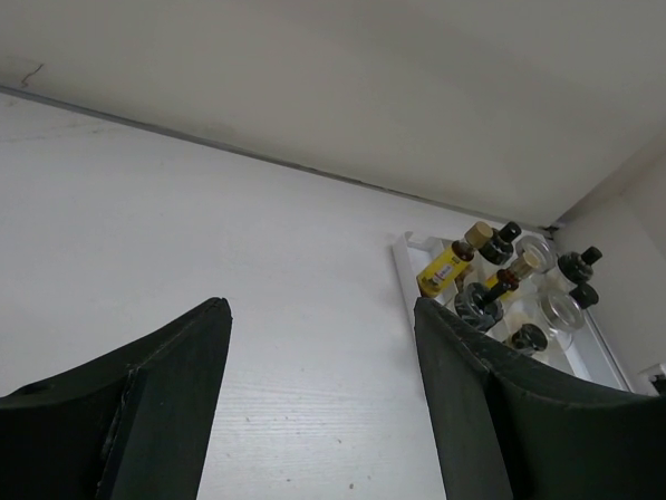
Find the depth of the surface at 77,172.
About 55cm.
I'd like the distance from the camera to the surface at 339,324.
About 58cm.
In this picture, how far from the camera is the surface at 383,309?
About 63cm.
